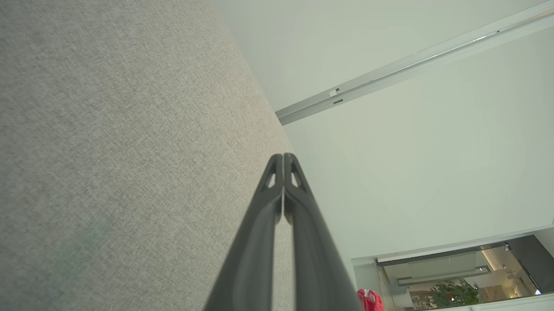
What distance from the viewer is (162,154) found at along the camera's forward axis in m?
0.175

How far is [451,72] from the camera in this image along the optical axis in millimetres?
608

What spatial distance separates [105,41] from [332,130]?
0.749 meters

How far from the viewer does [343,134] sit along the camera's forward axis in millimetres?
817

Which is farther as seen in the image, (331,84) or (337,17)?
(331,84)

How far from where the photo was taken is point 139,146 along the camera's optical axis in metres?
0.160

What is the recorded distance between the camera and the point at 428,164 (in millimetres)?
806

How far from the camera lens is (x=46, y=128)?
0.376ft

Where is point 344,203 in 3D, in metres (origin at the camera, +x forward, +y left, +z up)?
(1.015, -0.321, -0.228)

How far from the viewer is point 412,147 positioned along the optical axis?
78.3cm

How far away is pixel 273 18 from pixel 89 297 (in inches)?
28.47

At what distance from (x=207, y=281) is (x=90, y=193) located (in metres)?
0.117

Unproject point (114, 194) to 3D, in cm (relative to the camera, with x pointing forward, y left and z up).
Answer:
(13.9, 10.8, -2.6)

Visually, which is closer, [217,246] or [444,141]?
[217,246]

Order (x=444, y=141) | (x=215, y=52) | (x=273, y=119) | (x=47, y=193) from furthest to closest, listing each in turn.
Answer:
1. (x=444, y=141)
2. (x=273, y=119)
3. (x=215, y=52)
4. (x=47, y=193)

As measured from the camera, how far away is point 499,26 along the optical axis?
0.510 meters

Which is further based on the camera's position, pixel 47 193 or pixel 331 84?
pixel 331 84

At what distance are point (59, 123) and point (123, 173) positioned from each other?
0.047 m

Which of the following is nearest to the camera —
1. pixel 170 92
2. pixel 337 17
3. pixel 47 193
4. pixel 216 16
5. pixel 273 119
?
pixel 47 193

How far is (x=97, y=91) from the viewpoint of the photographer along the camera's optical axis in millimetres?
142

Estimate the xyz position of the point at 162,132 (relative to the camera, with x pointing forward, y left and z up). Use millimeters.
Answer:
(180, 99, 20)

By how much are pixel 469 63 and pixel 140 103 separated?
2.686ft

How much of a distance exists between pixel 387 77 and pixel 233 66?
1.794 feet
